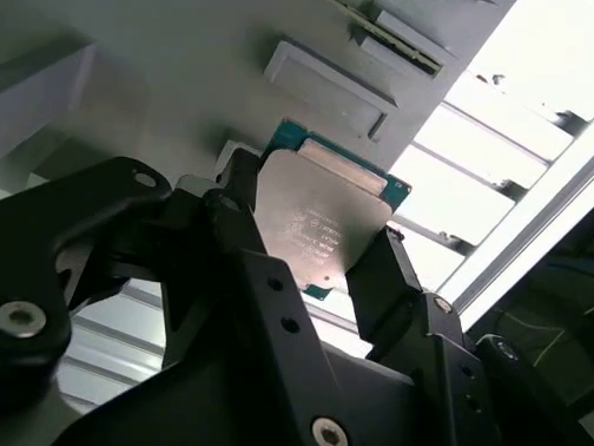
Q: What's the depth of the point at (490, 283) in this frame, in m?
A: 0.271 m
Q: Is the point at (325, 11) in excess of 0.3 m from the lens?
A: no
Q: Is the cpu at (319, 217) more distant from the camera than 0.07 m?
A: yes
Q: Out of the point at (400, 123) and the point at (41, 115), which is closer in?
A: the point at (41, 115)
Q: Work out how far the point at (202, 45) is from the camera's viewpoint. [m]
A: 0.196 m
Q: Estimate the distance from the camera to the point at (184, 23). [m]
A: 0.192 m
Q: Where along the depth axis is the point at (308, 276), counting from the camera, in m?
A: 0.153 m
